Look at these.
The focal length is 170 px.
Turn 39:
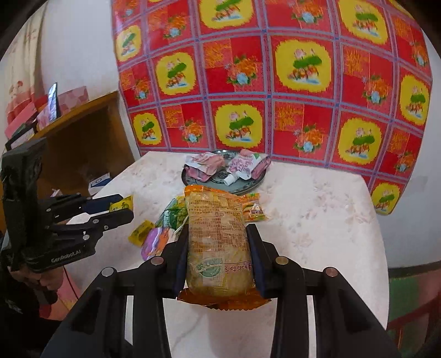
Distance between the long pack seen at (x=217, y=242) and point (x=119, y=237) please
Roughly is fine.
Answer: around 24 centimetres
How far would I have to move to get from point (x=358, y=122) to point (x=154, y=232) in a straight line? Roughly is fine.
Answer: around 44 centimetres
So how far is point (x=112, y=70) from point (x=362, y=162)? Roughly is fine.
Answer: around 77 centimetres
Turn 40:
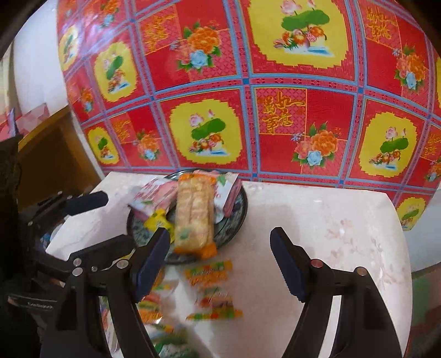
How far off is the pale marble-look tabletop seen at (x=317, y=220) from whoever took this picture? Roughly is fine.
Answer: around 19 centimetres
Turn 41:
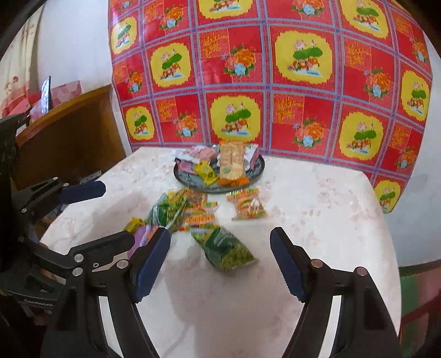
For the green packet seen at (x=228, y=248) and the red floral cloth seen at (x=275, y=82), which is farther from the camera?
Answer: the red floral cloth
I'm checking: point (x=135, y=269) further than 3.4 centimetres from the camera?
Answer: yes
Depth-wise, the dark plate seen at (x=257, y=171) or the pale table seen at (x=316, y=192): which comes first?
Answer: the pale table
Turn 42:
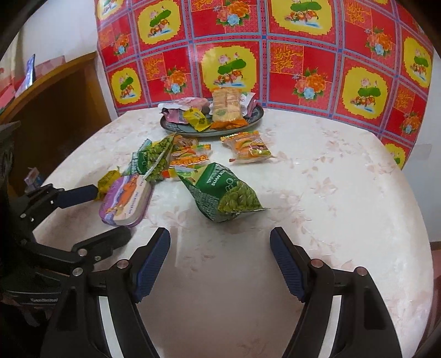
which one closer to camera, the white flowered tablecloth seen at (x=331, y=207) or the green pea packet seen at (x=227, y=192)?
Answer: the green pea packet
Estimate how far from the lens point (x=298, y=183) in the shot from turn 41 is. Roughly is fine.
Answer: around 28 centimetres
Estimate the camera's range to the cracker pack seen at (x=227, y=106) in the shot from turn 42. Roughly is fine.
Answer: around 22 centimetres
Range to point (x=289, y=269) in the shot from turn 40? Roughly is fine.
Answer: around 8 centimetres
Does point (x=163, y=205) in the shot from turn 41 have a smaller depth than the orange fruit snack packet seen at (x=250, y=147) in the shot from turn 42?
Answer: no
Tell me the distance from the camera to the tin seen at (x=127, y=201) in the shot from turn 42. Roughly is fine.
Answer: around 14 centimetres
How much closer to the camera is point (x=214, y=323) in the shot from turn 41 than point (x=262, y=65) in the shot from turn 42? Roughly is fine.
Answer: 14 centimetres
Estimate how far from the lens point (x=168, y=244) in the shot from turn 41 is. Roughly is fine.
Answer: around 11 centimetres
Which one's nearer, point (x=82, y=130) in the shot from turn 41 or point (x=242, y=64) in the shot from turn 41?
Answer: point (x=242, y=64) in the shot from turn 41
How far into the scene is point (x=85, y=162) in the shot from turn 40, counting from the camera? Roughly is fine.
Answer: around 39 centimetres
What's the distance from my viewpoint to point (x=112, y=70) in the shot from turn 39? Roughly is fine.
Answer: around 37 centimetres
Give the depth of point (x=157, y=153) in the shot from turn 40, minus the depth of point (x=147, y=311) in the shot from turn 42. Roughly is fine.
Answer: 22 centimetres
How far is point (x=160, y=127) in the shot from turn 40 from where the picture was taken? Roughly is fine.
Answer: around 26 centimetres
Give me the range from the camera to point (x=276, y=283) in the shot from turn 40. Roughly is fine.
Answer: around 14 centimetres
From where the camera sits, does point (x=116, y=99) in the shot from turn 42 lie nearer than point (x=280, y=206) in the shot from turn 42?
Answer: no
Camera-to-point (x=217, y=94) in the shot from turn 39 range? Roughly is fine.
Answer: around 34 centimetres
